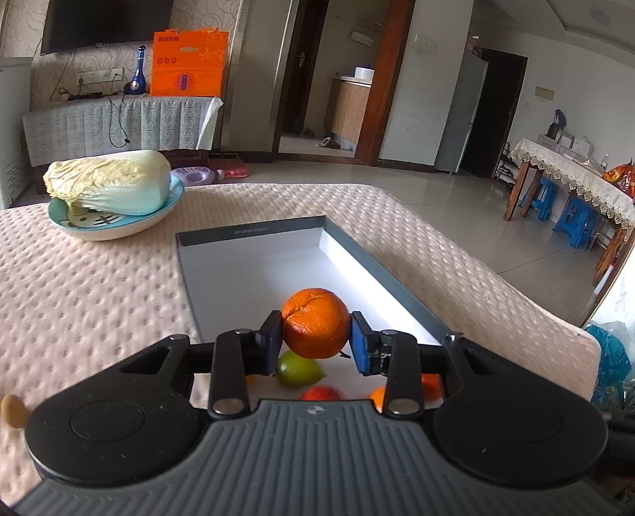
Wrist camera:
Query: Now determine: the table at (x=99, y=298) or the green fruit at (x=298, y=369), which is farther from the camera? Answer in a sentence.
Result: The table is deeper.
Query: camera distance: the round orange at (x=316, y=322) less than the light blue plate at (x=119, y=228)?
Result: Yes.
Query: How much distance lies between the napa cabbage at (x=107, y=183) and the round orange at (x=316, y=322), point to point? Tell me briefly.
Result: 32.1 centimeters or so.
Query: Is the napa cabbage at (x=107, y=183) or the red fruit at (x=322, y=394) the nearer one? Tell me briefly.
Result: The red fruit, by the look of it.
